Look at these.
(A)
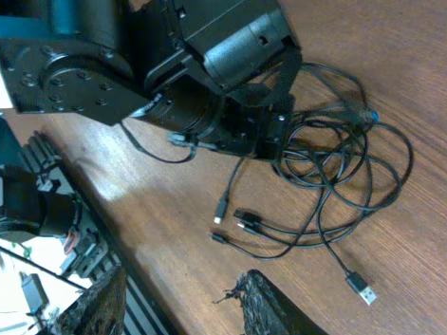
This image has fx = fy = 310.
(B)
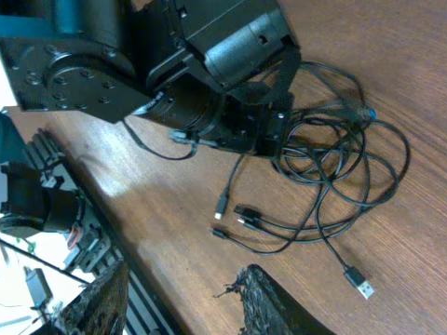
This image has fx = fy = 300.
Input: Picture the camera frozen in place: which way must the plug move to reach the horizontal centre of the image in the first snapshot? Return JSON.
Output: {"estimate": "left"}
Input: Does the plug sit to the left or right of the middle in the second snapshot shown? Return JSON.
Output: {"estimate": "right"}
